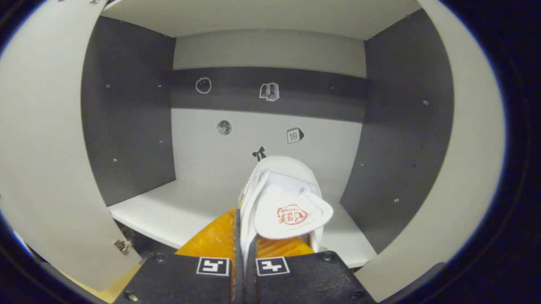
If I'm looking through this camera, how far away is pixel (379, 142)?
a) 4 cm b) 8 cm c) 28 cm d) 15 cm
c
Compute the norm of the vector from pixel (225, 89) to pixel (153, 142).
a) 21 cm b) 31 cm
a
Estimate the real-world distance between pixel (364, 131) and pixel (379, 142).
a) 12 cm b) 7 cm
b
please estimate depth for pixel (378, 85)
a) 27 cm b) 14 cm c) 4 cm d) 7 cm
a
